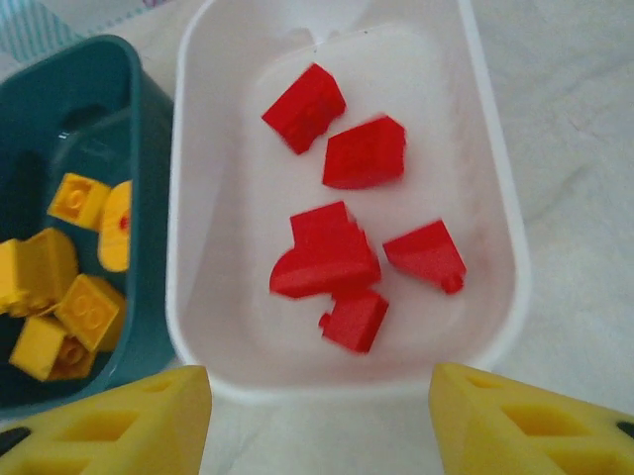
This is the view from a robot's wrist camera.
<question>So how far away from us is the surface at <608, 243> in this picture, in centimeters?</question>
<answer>Approx. 19.3 centimeters.</answer>
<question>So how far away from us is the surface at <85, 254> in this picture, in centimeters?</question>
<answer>Approx. 30.3 centimeters.</answer>
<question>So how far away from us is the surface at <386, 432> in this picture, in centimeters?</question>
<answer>Approx. 20.5 centimeters.</answer>
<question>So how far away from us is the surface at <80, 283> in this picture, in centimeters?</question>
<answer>Approx. 26.9 centimeters.</answer>
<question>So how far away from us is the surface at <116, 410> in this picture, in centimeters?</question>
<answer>Approx. 7.0 centimeters.</answer>
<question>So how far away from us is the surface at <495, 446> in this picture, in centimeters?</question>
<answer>Approx. 6.1 centimeters.</answer>
